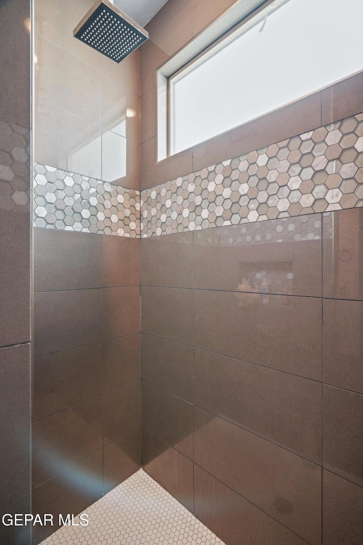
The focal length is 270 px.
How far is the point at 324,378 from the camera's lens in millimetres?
996

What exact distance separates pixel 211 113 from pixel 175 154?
0.27m

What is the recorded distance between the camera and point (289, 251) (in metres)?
1.07

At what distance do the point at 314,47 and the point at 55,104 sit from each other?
46.4 inches

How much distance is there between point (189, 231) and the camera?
1.45m

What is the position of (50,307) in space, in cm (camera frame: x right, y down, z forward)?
(-64, 17, 134)

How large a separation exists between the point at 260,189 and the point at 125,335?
1.13m

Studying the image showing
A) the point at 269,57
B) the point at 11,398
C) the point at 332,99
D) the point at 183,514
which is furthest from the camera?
the point at 183,514

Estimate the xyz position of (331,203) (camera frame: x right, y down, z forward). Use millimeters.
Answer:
(529, -243, 969)

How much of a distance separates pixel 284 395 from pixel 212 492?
2.30 ft

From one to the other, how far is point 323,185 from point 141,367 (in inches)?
56.9

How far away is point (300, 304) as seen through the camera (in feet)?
3.45

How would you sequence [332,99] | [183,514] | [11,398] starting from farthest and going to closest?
[183,514] → [332,99] → [11,398]

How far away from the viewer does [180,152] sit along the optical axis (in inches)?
59.2

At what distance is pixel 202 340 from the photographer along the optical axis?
1401mm

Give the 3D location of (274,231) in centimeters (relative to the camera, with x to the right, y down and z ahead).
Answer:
(38, -16, 111)

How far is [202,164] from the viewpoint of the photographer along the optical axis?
54.5 inches

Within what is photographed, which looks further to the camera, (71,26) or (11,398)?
(71,26)

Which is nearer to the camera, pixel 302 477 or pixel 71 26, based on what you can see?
pixel 302 477

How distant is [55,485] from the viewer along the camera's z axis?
1.35 metres

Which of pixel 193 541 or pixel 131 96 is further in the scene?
pixel 131 96

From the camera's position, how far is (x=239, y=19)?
52.0 inches

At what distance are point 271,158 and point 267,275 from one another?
1.57 ft
